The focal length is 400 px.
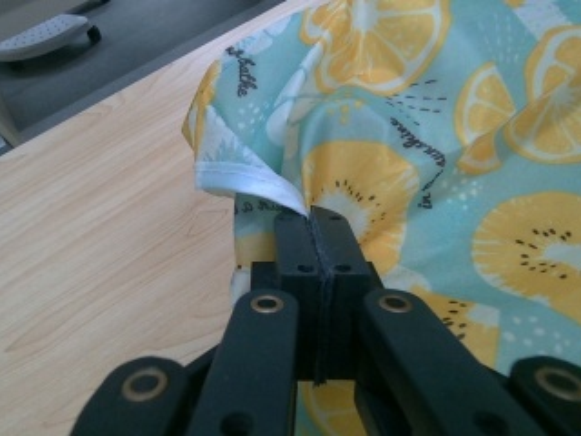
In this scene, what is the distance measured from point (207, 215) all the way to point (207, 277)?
47mm

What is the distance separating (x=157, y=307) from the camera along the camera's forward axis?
0.231 m

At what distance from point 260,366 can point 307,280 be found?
0.088ft

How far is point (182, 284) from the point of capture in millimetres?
238

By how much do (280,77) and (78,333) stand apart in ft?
0.624

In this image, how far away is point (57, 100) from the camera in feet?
4.506

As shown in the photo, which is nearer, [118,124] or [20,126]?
[118,124]

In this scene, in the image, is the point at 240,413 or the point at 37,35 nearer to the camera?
the point at 240,413

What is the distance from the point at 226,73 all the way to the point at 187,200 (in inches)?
5.84

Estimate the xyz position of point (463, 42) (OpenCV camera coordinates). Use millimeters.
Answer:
(79, -80, 184)

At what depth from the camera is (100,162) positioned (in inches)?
12.11

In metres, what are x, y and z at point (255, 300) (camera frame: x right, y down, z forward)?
(-0.007, 0.015, 0.072)

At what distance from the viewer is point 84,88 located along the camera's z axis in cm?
139.5

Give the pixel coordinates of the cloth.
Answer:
(514,137)

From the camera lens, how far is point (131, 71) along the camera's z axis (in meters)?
1.418

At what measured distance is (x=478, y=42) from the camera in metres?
0.185

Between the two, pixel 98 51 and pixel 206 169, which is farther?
pixel 98 51

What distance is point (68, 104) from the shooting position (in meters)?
1.353
